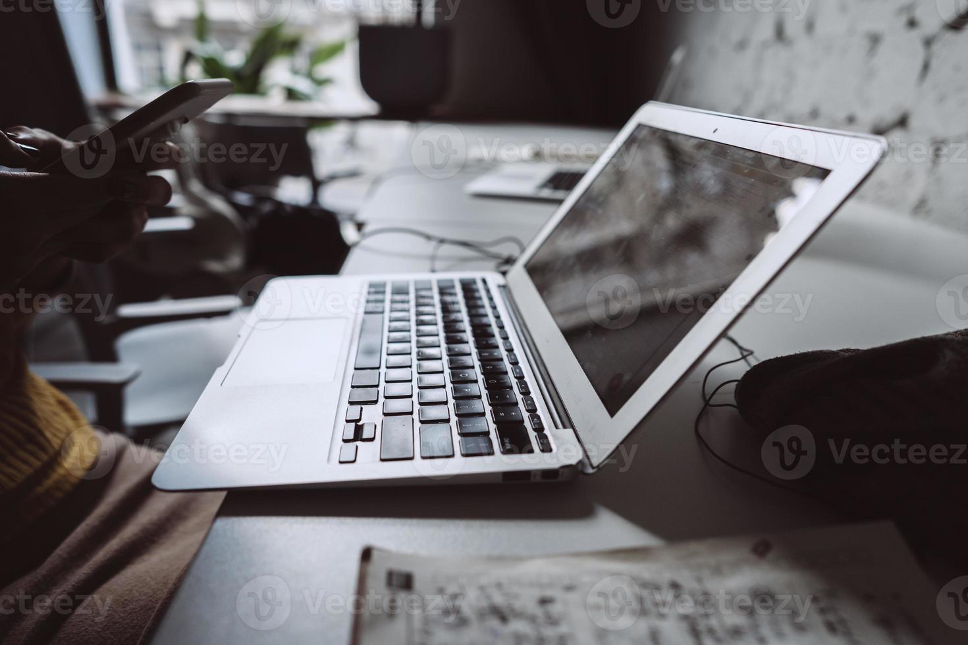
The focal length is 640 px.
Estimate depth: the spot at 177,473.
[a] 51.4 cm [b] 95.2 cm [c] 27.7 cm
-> [c]
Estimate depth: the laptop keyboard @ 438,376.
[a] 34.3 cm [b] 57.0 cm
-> [a]
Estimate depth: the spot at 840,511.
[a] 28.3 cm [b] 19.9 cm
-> [a]
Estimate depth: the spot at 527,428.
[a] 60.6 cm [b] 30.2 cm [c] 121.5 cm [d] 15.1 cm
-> [b]
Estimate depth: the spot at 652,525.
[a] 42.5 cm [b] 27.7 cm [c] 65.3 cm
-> [b]
